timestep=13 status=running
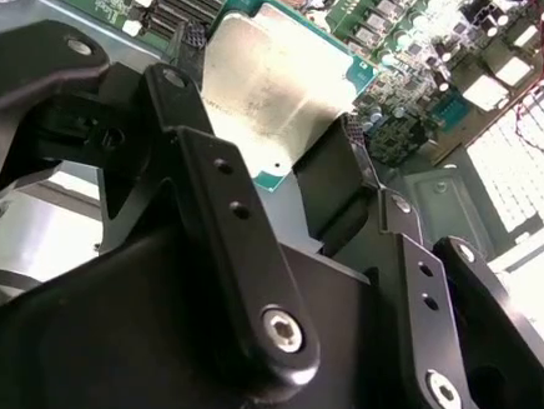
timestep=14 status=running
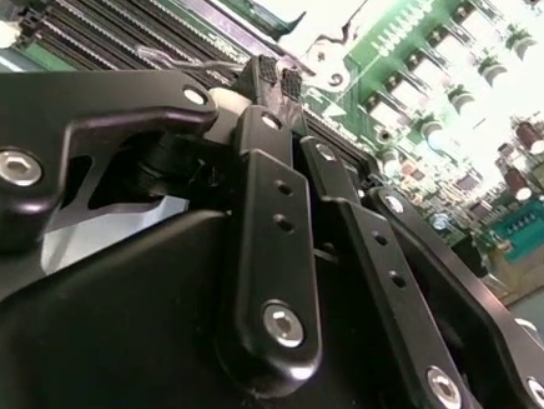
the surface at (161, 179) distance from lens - 0.114 m
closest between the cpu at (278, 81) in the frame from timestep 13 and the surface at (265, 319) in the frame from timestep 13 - the surface at (265, 319) in the frame from timestep 13
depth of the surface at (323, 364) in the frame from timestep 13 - 0.080 m
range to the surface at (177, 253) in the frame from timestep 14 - 0.083 m
